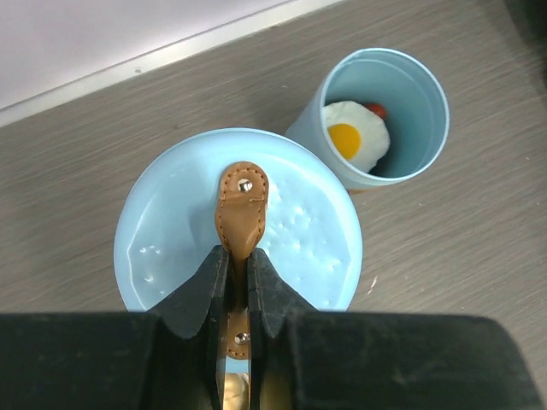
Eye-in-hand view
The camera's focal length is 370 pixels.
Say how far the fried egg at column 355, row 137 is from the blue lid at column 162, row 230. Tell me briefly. Straight line: 10 inches.
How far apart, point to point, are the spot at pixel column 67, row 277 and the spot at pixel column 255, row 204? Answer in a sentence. The distance is about 13 inches.
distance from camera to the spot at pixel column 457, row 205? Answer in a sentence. I'd estimate 18 inches.
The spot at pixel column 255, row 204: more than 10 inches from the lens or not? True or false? false
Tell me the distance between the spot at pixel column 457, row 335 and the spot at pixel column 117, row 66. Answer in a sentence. They're about 18 inches apart.
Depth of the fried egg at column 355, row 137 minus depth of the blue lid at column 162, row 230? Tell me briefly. About 9 inches further away.
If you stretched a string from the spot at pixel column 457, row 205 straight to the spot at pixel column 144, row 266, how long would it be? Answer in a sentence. It's about 17 inches.
